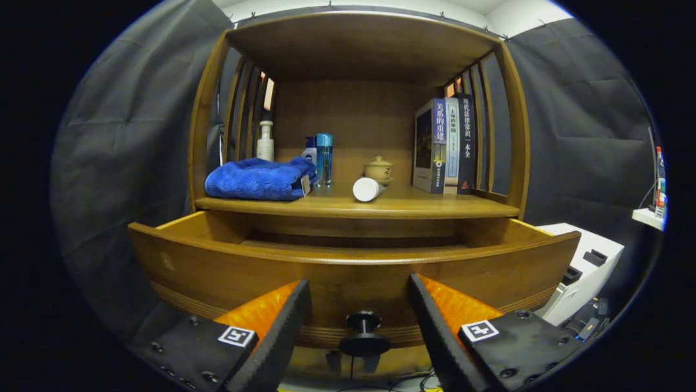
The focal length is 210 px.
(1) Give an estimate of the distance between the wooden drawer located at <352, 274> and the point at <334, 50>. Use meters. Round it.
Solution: Around 0.53 meters.
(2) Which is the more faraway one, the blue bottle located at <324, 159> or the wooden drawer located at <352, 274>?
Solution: The blue bottle.
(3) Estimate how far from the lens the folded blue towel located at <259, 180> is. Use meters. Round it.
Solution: Around 0.30 meters.
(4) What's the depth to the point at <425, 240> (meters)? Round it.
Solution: Around 0.49 meters.
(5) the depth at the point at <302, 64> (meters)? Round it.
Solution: Around 0.47 meters.
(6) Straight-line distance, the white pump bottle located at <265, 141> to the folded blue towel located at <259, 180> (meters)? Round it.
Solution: Around 0.26 meters.
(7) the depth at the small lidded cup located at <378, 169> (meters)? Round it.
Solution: Around 0.54 meters.
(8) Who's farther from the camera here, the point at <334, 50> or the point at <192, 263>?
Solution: The point at <334, 50>.
